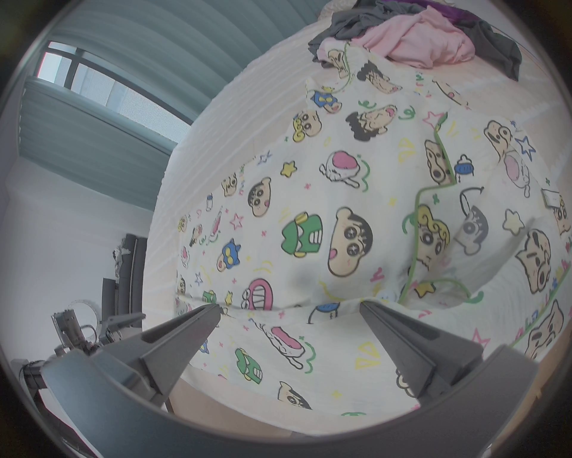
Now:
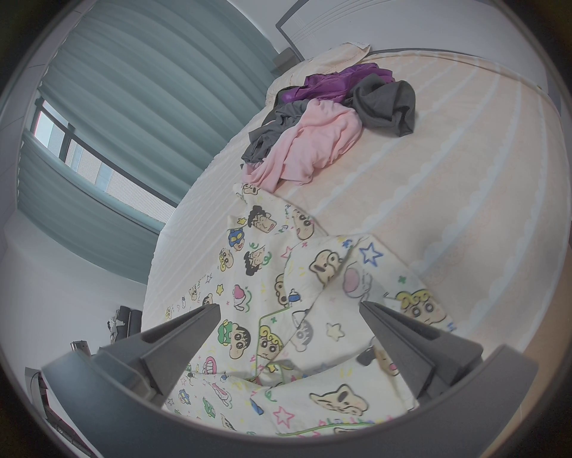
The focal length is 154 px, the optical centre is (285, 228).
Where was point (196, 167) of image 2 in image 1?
[222, 79]
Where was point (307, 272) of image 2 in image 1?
[483, 137]
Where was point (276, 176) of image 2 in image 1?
[385, 49]
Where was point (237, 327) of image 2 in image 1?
[349, 216]
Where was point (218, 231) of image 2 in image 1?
[275, 109]
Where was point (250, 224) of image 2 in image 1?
[364, 78]
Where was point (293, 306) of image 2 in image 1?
[463, 181]
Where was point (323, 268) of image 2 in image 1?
[497, 140]
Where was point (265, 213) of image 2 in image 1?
[382, 74]
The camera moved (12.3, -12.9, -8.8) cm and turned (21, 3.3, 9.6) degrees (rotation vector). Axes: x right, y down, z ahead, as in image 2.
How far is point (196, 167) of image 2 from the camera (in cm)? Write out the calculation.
Match in image 1: (222, 79)
Lens distortion: too large to triangulate
Depth ~ 133.3 cm
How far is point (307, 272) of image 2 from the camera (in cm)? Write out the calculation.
Match in image 1: (483, 137)
Lens distortion: too large to triangulate
Depth ~ 18.0 cm
